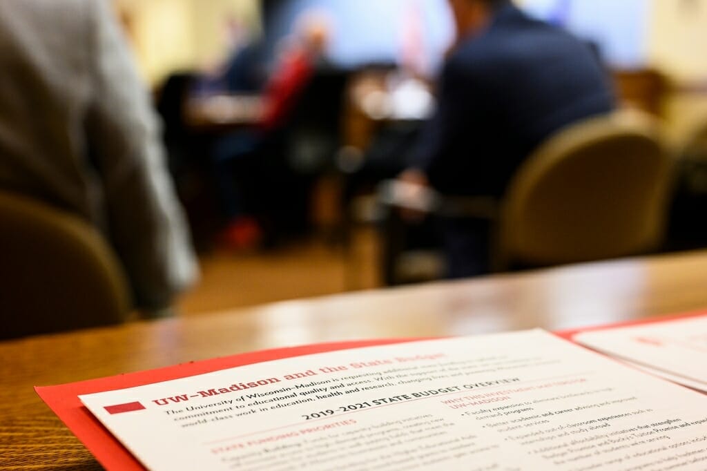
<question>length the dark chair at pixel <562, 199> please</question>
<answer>around 0.82 m</answer>
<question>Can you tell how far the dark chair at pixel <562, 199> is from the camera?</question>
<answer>around 3.41 m</answer>
